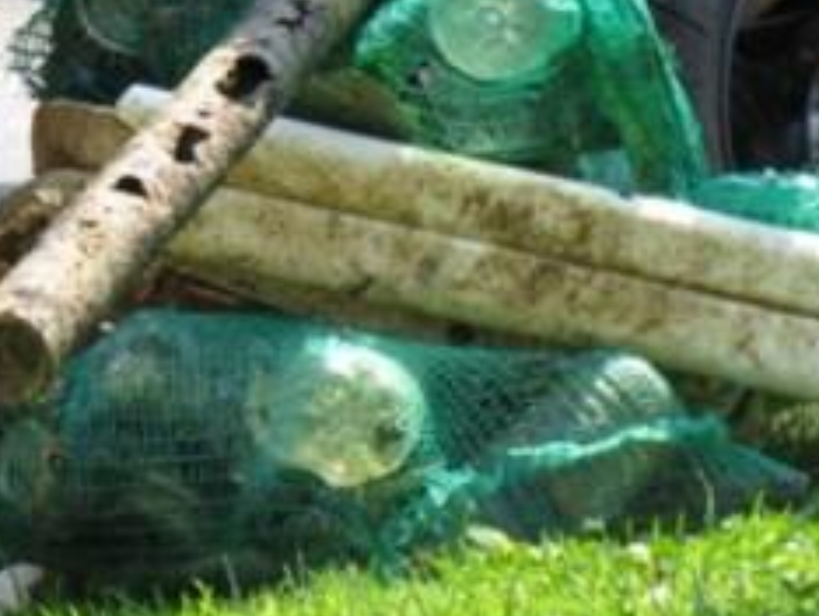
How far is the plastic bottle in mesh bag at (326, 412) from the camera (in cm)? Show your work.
Edge pixels: (244, 412), (429, 412)
Real size ≈ 15.9 cm
Size in the image = 429 - 244 = 185 px
Focal length ≈ 10090 px
Distance = focal length · real size / size in the image = 10090 · 15.9 / 185 = 867.2 cm
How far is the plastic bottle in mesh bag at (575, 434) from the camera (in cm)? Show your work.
Edge pixels: (653, 366), (509, 534)
Real size ≈ 19.8 cm
Size in the image = √((653 - 509)² + (534 - 366)²) = 221 px
Distance = focal length · real size / size in the image = 10090 · 19.8 / 221 = 904.0 cm
